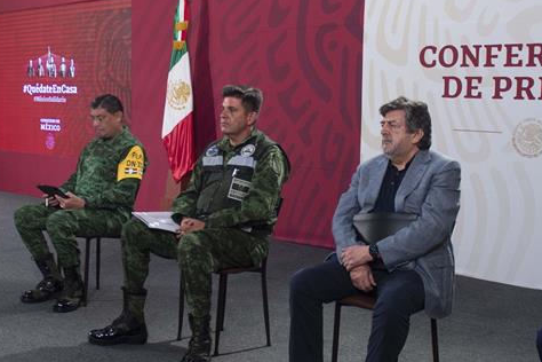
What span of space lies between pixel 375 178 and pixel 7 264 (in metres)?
3.04

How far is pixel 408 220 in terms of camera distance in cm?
271

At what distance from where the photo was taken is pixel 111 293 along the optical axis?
431 centimetres

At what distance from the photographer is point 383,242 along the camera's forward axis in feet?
8.78

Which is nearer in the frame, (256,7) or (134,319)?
(134,319)

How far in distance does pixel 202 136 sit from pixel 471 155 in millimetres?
2478

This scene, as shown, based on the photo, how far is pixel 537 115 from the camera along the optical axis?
4.76 m

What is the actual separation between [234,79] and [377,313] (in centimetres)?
417

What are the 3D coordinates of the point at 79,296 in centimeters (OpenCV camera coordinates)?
(-98, 59, 395)

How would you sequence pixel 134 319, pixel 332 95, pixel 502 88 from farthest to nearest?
pixel 332 95
pixel 502 88
pixel 134 319

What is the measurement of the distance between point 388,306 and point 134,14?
214 inches

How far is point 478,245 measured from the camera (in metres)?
5.04

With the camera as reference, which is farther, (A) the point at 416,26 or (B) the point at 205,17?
(B) the point at 205,17

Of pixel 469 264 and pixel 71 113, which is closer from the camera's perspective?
pixel 469 264

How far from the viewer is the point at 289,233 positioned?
20.3ft

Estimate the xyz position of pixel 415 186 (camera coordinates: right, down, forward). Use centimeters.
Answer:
(51, 2, 274)

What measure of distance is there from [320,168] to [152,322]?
2.54m

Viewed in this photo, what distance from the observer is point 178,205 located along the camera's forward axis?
3398 mm

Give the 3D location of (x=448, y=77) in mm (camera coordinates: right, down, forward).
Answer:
(1161, -676, 5134)

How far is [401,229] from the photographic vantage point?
2.69 m

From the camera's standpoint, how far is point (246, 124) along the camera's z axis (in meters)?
3.24

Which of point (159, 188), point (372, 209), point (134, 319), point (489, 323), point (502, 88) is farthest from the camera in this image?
point (159, 188)

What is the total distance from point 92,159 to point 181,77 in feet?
8.86
